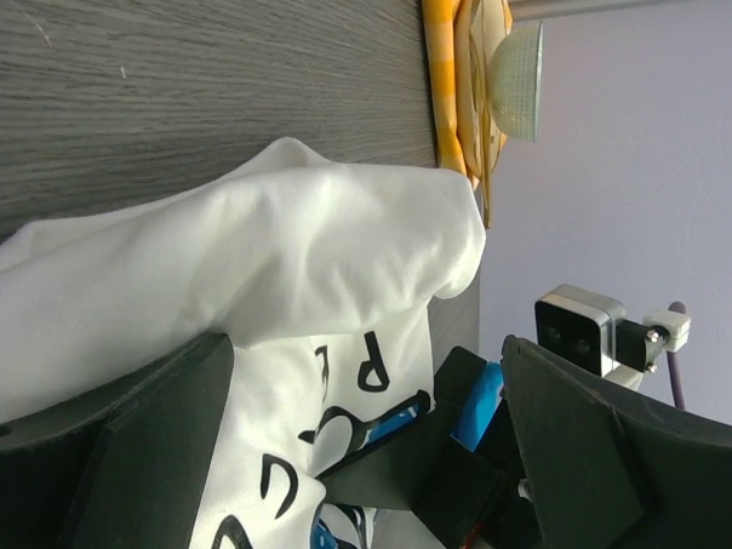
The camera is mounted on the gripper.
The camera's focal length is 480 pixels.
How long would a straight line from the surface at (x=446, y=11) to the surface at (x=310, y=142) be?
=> 200 mm
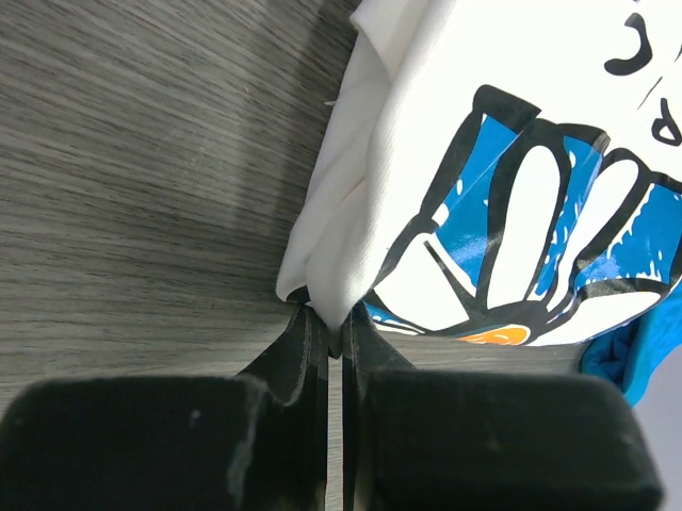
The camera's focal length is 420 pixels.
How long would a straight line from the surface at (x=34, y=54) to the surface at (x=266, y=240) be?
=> 71 mm
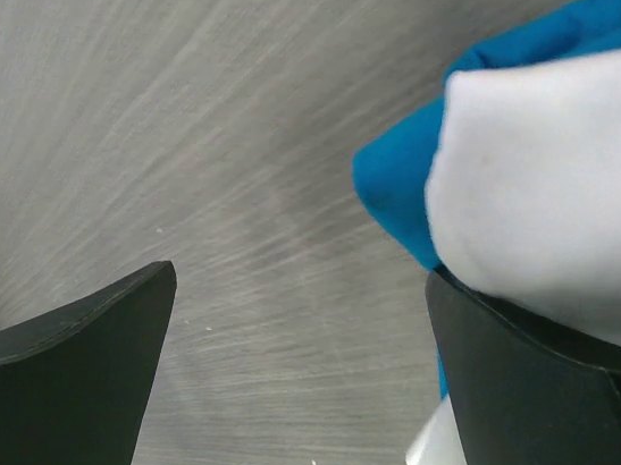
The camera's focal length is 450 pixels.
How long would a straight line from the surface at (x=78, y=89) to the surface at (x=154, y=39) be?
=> 91 mm
